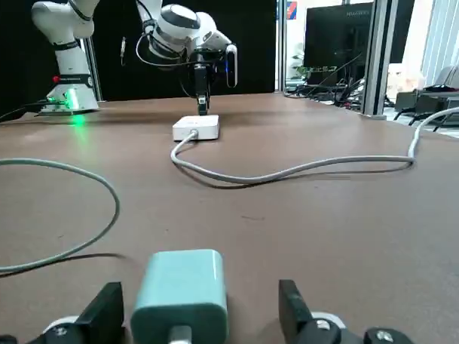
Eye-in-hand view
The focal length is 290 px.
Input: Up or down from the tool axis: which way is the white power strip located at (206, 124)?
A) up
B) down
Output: A)
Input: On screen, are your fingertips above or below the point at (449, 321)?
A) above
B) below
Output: A)
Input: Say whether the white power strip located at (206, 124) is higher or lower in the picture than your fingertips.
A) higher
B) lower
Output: A)
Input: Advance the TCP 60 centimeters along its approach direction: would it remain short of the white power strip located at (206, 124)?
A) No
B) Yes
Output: A)
